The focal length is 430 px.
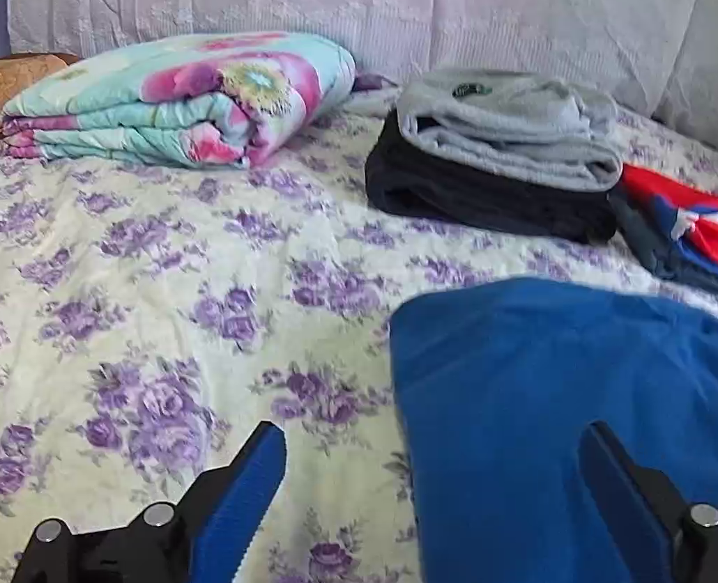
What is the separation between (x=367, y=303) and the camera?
280 millimetres

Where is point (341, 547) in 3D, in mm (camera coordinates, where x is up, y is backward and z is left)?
(-98, -145, 10)

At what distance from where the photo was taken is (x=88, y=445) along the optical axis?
14.8cm

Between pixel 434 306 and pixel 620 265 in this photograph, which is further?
pixel 620 265

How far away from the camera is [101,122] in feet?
1.326

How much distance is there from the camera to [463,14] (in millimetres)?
636

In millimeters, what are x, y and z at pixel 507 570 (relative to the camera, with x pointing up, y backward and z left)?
(-91, -111, -45)

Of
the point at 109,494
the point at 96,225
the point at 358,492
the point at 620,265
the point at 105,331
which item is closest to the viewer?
the point at 109,494

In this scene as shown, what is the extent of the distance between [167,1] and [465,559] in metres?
0.949

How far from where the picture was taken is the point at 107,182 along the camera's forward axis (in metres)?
0.363

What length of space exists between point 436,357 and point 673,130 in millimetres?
819

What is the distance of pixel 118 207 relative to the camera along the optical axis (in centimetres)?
32.3

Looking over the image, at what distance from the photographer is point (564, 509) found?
0.393 ft

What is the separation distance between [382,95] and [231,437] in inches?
26.34

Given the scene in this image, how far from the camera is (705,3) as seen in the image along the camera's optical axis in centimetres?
47.4

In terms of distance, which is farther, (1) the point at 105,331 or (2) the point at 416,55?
(2) the point at 416,55

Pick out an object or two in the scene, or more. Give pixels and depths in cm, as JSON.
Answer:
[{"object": "red-and-blue folded garment", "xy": [703, 234], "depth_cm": 36.9}, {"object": "flowered bedspread", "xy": [90, 311], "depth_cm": 21.6}, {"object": "folded floral quilt", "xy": [180, 95], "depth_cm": 38.8}]

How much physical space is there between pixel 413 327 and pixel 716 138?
2.915ft
